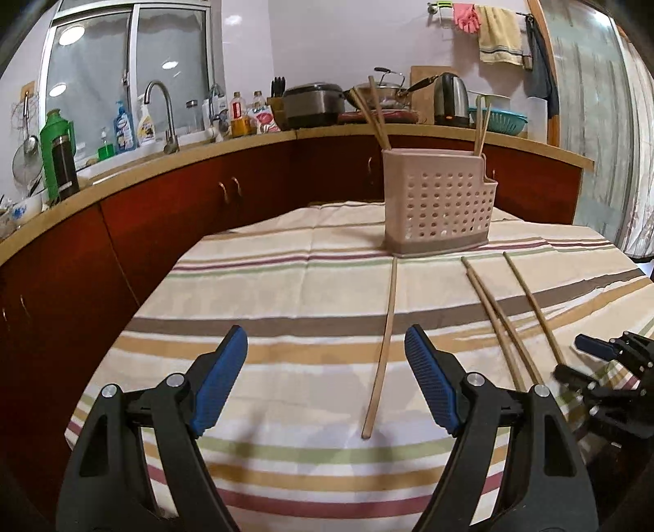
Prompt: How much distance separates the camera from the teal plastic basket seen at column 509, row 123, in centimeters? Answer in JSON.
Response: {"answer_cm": 70.4}

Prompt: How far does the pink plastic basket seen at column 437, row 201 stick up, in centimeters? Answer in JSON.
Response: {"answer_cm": 14.4}

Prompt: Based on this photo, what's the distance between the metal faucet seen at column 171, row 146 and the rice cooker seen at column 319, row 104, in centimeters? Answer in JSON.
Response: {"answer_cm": 68.5}

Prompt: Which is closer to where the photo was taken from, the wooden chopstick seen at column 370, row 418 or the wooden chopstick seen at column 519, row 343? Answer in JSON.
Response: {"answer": "wooden chopstick seen at column 370, row 418"}

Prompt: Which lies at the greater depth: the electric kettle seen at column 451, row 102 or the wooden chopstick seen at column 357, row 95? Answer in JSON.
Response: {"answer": "electric kettle"}

